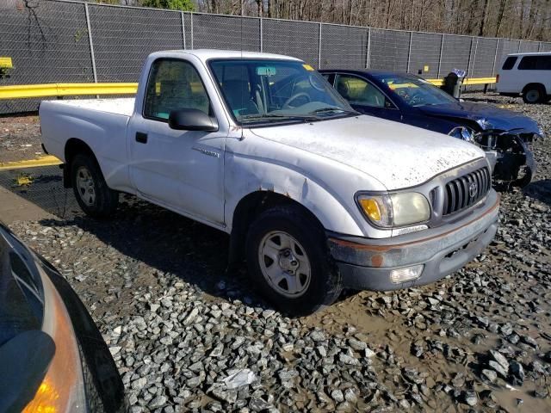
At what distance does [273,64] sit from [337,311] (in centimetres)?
235

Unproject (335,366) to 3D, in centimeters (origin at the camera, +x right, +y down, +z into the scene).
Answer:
(37, 100, 286)

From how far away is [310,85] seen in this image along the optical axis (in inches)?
173

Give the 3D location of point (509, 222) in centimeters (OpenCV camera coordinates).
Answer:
(271, 18, 531)

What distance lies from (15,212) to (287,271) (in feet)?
13.1

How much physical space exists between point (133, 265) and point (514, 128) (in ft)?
17.7

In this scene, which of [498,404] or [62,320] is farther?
[498,404]

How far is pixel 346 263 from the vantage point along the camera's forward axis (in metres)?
2.88

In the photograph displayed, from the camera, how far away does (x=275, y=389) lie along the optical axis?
2668mm

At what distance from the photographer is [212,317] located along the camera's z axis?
3.36 meters

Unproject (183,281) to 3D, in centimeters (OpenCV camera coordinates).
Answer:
(-77, 64, 386)

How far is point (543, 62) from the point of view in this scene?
18.6 metres

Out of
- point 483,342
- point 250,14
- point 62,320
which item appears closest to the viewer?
point 62,320

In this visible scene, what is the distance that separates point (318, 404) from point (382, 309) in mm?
1160

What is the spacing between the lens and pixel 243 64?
409 cm

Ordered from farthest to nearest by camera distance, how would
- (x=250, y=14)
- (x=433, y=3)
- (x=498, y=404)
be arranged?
1. (x=433, y=3)
2. (x=250, y=14)
3. (x=498, y=404)

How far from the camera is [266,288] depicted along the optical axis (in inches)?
136

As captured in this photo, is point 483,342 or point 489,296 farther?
point 489,296

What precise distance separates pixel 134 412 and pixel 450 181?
2.42m

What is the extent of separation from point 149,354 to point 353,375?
4.27 feet

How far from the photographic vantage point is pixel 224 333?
318cm

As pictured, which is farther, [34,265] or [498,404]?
[498,404]

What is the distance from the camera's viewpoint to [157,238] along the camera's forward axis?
4.79 meters
